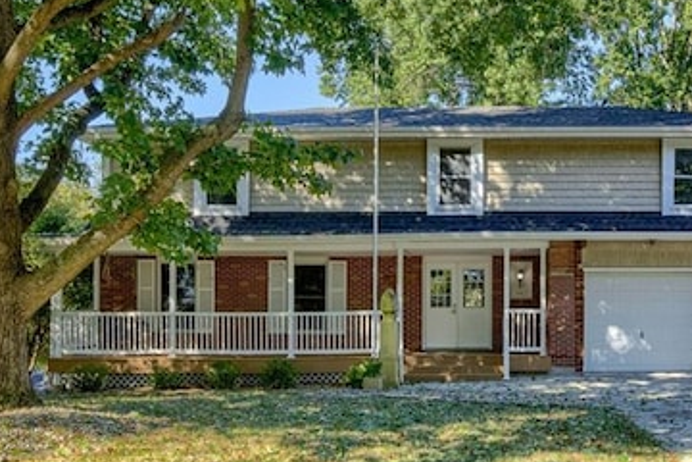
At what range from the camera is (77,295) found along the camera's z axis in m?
19.0

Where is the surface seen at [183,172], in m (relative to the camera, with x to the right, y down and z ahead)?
(-2.12, -0.78, 10.20)

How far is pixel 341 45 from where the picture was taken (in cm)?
1239

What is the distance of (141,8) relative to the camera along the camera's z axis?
11973 mm

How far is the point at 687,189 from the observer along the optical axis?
15425mm

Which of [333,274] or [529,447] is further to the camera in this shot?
[333,274]

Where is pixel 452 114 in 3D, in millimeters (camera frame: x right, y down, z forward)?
(2593, -2816, 17717)

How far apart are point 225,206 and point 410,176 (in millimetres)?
4126

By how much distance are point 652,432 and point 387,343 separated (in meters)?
6.14

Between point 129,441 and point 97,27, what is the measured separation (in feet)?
20.9

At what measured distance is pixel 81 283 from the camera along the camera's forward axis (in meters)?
18.9

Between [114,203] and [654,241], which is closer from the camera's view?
[114,203]

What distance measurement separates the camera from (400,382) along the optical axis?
1427 cm

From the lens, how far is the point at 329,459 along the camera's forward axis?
7.55 m

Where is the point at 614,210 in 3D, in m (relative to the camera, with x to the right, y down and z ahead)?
(5.84, -0.44, 15.56)

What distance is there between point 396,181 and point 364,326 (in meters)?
3.31

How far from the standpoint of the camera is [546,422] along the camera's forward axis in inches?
365

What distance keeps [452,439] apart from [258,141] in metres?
4.97

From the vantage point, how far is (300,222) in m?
16.3

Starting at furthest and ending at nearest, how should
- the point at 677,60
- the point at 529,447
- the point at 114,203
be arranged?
the point at 677,60
the point at 114,203
the point at 529,447

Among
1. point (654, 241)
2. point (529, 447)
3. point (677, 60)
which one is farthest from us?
point (677, 60)

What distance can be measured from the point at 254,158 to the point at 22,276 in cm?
326
